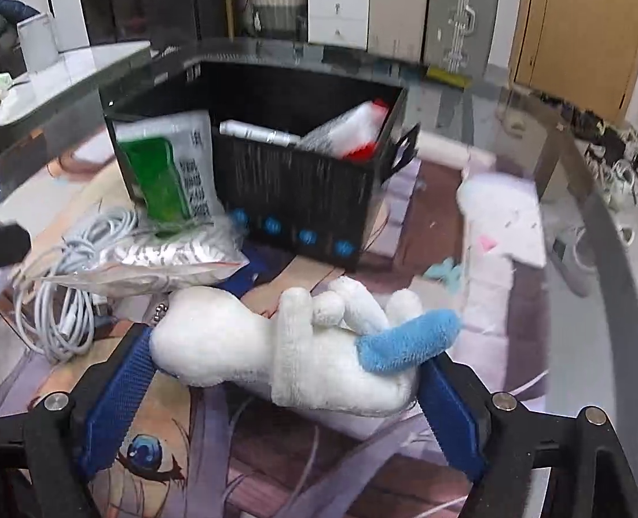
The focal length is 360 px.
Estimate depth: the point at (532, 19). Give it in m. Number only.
1.50
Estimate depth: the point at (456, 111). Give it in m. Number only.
0.40
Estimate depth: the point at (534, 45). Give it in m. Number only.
1.61
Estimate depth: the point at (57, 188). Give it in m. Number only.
0.25
